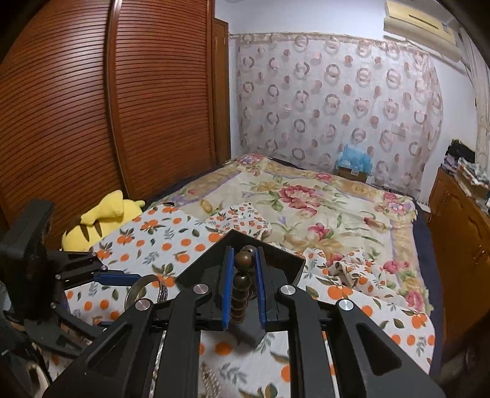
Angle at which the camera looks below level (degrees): 33
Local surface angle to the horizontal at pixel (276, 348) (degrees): 0
